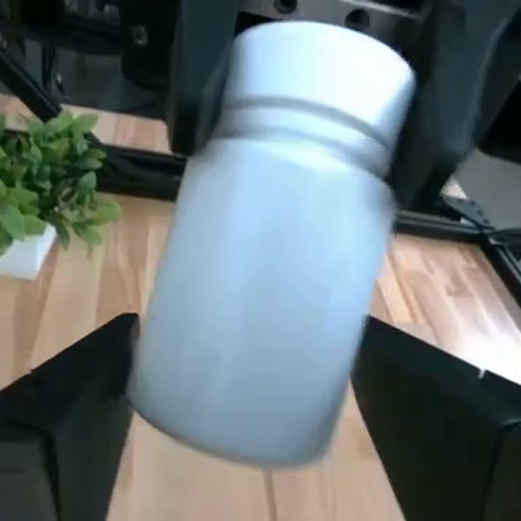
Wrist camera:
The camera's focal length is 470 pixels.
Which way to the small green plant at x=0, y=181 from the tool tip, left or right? Going by the photo, left.
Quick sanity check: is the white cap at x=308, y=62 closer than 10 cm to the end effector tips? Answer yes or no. Yes
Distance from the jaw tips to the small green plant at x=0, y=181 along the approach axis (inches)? 8.3 in or so.
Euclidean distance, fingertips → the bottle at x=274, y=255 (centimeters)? 3.8 cm in a straight line.
